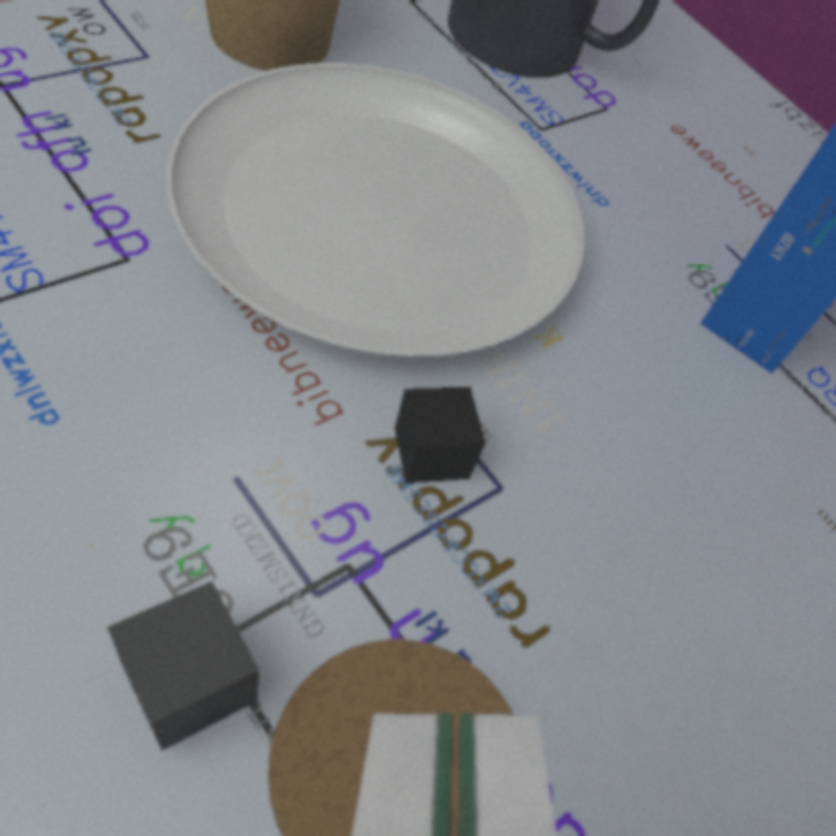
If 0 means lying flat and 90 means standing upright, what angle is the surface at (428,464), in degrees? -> about 90 degrees
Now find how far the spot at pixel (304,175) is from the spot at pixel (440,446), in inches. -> about 7.5 inches
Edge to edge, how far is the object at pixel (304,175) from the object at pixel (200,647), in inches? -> about 5.0 inches
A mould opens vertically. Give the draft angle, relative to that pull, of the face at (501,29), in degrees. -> about 0 degrees
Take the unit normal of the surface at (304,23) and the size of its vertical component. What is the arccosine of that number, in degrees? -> about 84 degrees
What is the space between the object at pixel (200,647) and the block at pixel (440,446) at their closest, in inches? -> about 3.8 inches
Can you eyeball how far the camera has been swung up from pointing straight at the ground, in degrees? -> about 37 degrees
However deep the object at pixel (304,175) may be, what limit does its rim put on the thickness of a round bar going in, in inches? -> about 8.1 inches
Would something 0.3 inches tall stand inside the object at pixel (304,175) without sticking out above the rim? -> yes
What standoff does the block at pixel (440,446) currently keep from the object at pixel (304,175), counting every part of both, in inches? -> about 1.0 inches
